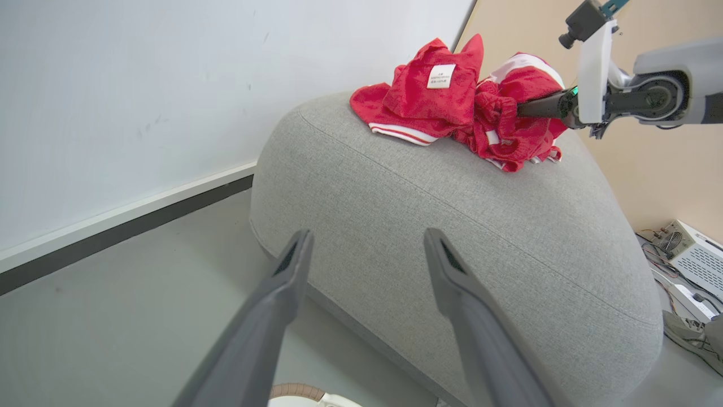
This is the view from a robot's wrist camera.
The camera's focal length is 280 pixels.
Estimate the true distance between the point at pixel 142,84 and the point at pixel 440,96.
Close to 42.0 centimeters.

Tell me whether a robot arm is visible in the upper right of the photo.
Yes, a robot arm is visible in the upper right.

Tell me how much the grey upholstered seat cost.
Can't tell from the photo

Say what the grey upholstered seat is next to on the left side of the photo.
A white wall

